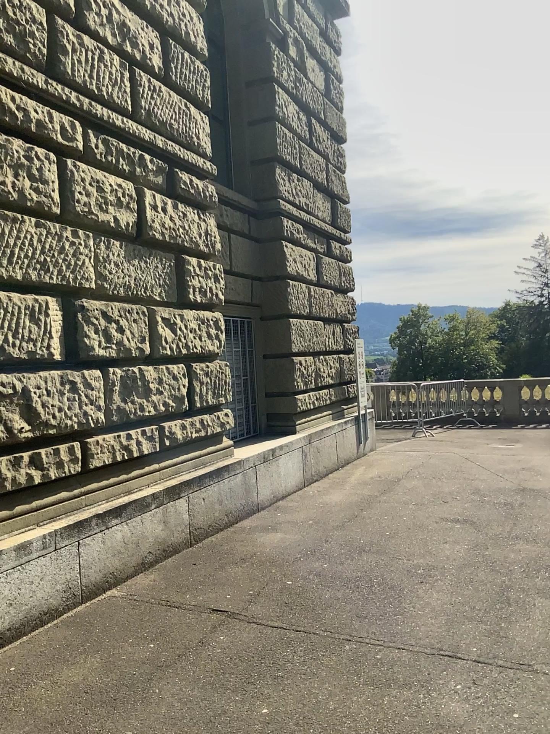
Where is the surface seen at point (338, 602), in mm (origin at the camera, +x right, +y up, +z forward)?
(406, -1533, 3852)

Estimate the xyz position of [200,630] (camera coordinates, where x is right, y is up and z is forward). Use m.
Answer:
(-0.42, -1.57, 3.53)

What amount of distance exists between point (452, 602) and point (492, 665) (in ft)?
2.44

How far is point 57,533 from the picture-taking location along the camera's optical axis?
12.9ft

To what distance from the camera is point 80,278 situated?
4.43m

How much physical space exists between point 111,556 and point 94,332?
5.29 feet

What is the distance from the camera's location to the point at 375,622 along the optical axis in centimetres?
357

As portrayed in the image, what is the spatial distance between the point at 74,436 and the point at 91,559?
839mm

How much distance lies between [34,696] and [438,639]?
2.09m

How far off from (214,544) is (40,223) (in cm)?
280

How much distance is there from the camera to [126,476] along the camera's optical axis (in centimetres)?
476

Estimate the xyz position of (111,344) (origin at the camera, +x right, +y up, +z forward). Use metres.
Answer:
(-1.25, 0.12, 4.72)

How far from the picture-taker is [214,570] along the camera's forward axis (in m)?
4.45

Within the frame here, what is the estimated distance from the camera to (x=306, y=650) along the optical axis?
10.7 ft

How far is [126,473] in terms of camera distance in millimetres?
4781

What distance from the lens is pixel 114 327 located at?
476cm

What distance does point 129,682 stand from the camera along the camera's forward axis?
9.83 feet
